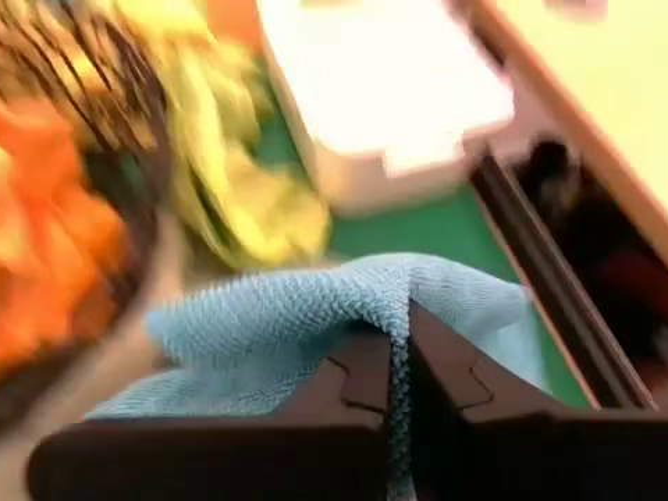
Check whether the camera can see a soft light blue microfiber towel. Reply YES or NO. YES
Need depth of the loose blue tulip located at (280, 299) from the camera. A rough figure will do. can't see any loose blue tulip
